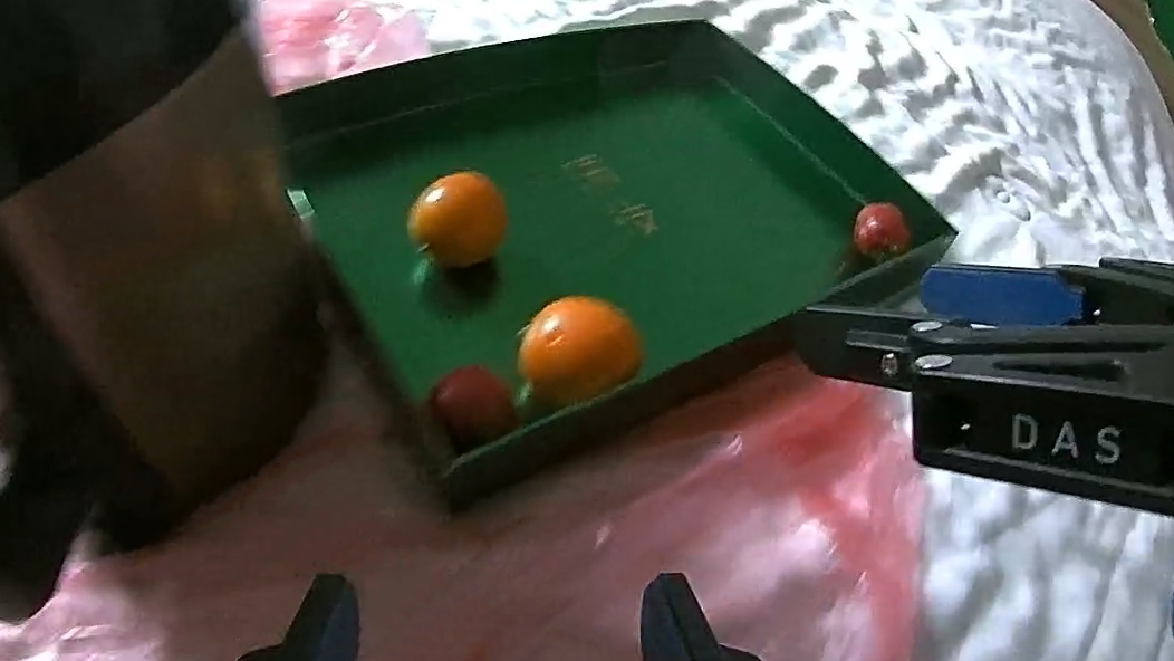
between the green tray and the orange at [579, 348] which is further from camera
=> The green tray
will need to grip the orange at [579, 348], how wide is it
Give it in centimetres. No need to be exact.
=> 4 cm
